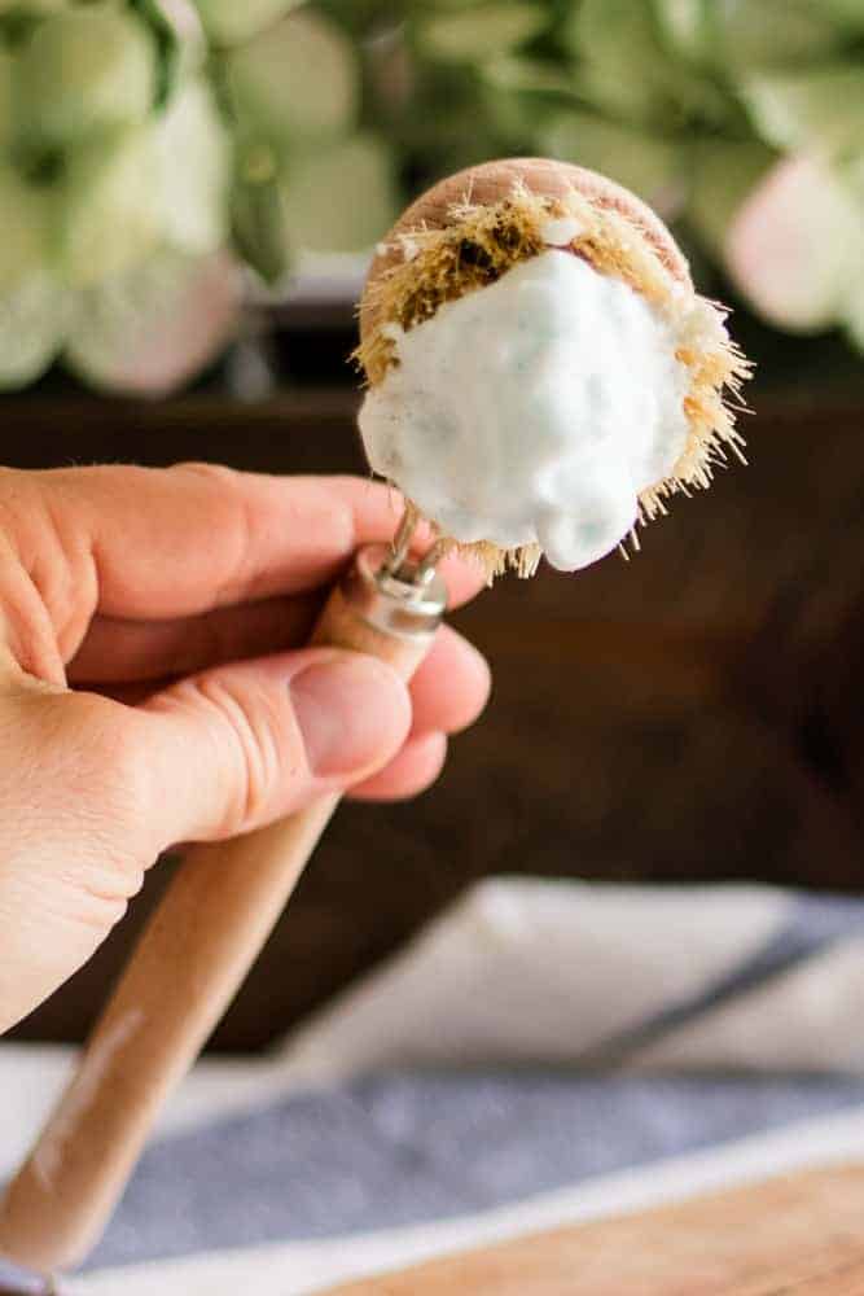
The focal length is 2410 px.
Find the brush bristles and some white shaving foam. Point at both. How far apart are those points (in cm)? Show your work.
Brush bristles: pixel (612, 257), depth ≈ 30.3 cm
White shaving foam: pixel (534, 411), depth ≈ 30.1 cm
Gap across the image ≈ 2.2 cm
Depth gap = 30.3 - 30.1 = 0.2 cm
Distance = √(gap across the image² + depth gap²) = √(2.2² + 0.2²) = 2.2 cm
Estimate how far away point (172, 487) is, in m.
0.377
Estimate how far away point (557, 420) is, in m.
0.301
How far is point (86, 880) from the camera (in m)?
0.325
